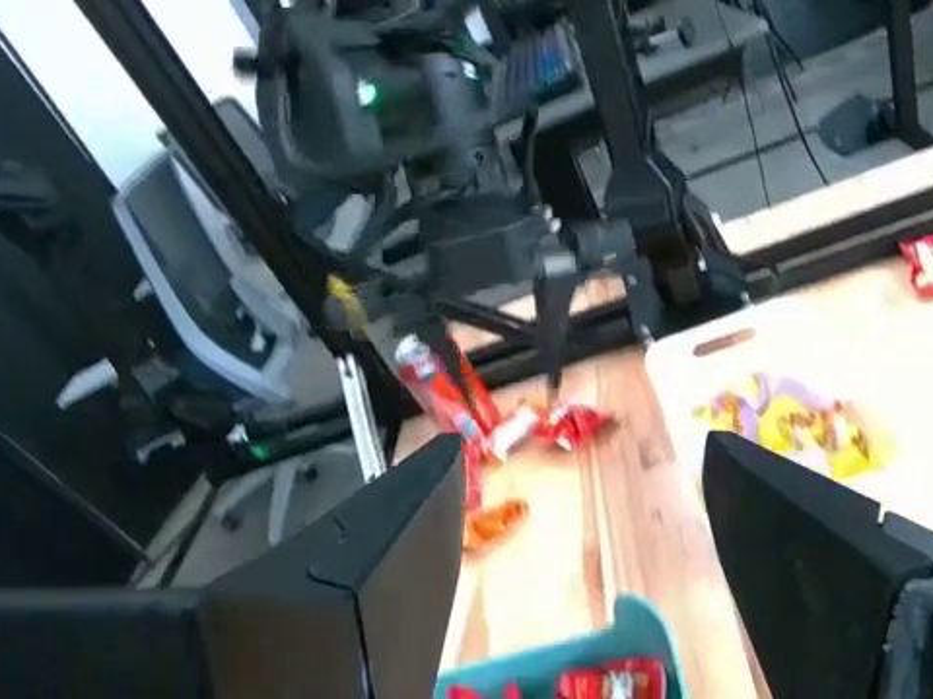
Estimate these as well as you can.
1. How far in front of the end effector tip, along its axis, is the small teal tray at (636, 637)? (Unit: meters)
0.198 meters
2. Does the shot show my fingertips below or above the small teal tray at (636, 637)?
above
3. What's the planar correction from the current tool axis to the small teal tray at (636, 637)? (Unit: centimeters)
5.0 centimeters right, then 24.1 centimeters down
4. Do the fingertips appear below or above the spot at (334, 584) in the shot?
above
